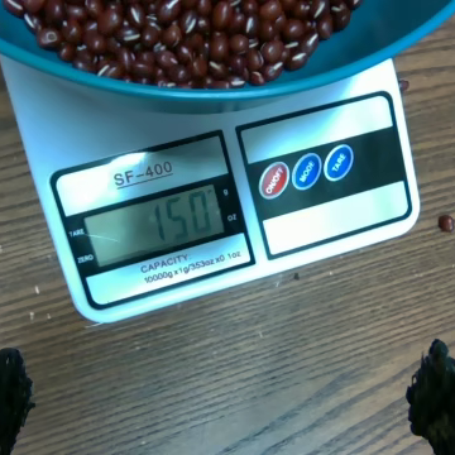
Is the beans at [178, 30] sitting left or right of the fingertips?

Left, as far as I can tell.

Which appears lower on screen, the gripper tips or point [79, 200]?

The gripper tips are lower in the camera image.

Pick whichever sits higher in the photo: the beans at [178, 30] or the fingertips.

In the photo, the beans at [178, 30] appears higher than the fingertips.

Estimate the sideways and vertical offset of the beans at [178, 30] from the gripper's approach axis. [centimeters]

Move 1.5 cm left and 7.1 cm up.

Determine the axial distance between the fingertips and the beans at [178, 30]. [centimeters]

Something like 7.0 cm.

